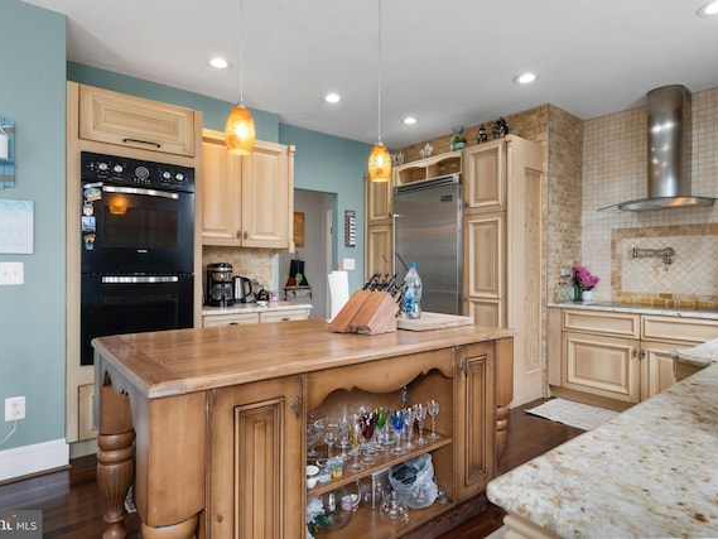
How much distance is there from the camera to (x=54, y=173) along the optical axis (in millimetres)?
2499

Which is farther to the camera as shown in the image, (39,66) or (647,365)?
(647,365)

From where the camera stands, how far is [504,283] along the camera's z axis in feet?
12.0

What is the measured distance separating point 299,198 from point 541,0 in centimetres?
456

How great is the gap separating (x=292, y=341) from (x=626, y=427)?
3.97ft

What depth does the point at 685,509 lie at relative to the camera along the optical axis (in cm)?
54

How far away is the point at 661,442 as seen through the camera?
0.76 m

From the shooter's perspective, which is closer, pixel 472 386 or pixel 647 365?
pixel 472 386

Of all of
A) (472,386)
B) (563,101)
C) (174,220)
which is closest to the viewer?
(472,386)

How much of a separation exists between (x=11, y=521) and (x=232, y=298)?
198 cm

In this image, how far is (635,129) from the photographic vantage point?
3.88 m

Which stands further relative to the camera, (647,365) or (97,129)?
(647,365)

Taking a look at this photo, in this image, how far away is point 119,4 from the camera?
241 cm

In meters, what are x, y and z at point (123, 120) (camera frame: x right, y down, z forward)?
(-1.55, -0.98, 2.77)

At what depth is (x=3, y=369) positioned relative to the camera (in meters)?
2.35

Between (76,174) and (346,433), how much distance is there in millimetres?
2270

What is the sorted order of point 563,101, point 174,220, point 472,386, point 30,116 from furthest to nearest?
point 563,101, point 174,220, point 30,116, point 472,386

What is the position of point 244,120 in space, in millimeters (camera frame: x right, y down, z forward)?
(-563, -730, 2066)

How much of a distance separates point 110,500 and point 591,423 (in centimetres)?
321

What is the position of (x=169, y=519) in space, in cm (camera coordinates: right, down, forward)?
(-50, 66, 111)

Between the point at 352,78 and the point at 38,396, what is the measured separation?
10.0ft

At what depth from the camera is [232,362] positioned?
1.34 metres

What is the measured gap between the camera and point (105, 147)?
2697 mm
